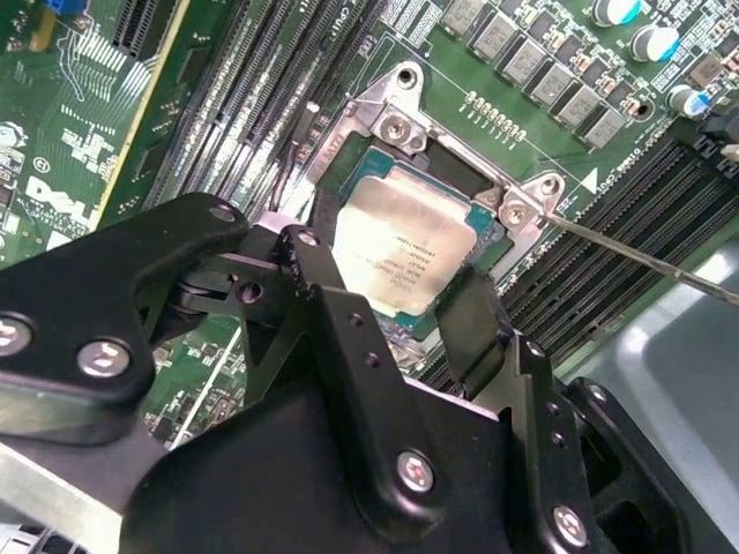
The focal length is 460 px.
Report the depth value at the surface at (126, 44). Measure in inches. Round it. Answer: 5 in.
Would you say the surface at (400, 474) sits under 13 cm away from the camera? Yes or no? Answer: Yes.
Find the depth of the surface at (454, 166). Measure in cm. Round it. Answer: 14 cm.
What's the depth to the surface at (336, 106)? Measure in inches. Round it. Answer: 5 in.
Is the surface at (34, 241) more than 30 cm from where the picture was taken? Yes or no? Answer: No.
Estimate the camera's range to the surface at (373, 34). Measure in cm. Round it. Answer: 13 cm.
